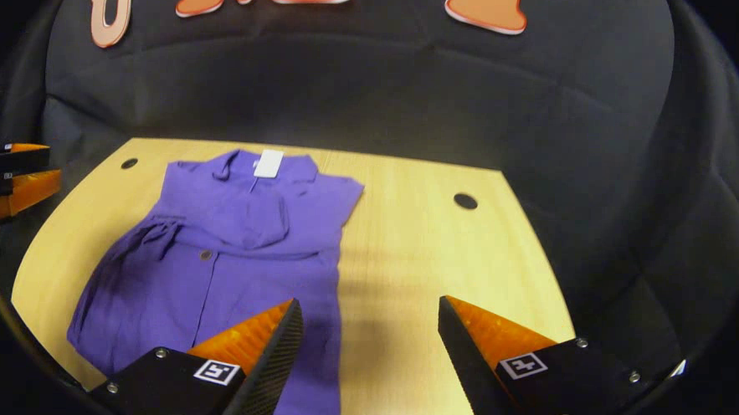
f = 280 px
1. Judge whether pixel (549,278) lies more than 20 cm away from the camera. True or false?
True
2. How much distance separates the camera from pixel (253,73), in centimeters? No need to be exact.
That's 43 cm.
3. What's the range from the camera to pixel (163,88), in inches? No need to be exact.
I'd estimate 17 in.
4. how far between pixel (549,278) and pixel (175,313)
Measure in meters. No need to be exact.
About 0.59 m.
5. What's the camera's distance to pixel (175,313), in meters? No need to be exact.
It's 0.24 m away.
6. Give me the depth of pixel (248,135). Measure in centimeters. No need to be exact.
About 59 cm from the camera.
